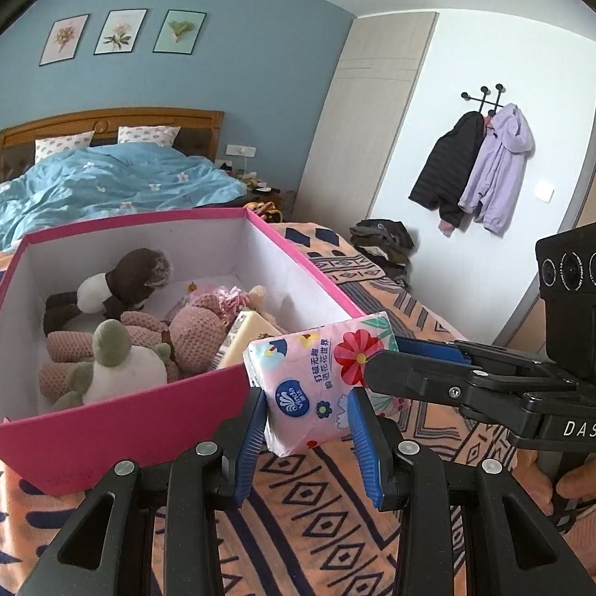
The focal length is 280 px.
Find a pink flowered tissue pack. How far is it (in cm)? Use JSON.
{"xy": [308, 390], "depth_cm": 11.8}
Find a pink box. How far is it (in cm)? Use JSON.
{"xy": [124, 427], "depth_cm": 12.1}
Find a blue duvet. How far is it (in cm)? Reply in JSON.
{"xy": [92, 193], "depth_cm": 77.8}
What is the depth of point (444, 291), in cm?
148.6
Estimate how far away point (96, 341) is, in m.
0.133
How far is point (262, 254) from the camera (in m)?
0.329
